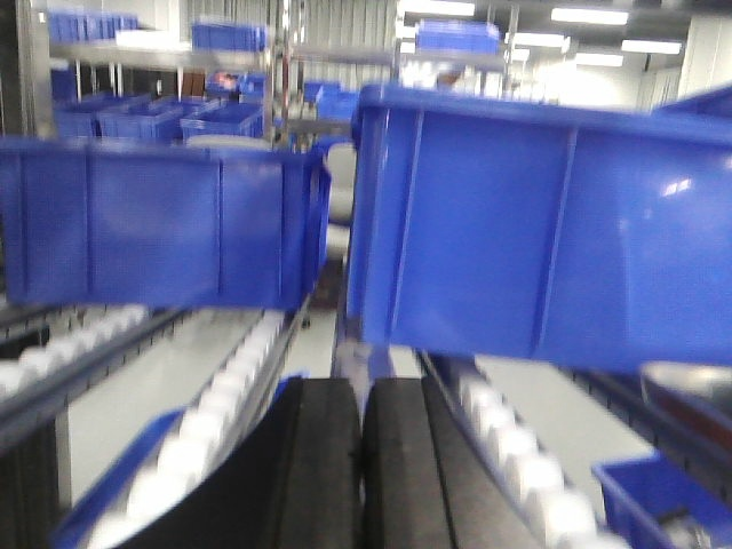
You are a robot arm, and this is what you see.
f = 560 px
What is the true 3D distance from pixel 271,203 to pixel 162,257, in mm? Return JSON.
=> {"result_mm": 126}
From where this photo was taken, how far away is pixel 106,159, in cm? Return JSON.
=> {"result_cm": 57.7}
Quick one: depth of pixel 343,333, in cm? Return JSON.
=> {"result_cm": 42.4}
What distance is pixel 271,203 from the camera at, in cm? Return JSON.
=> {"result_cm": 59.8}
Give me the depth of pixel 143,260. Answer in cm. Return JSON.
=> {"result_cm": 59.3}
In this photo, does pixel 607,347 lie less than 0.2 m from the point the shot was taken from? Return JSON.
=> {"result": false}
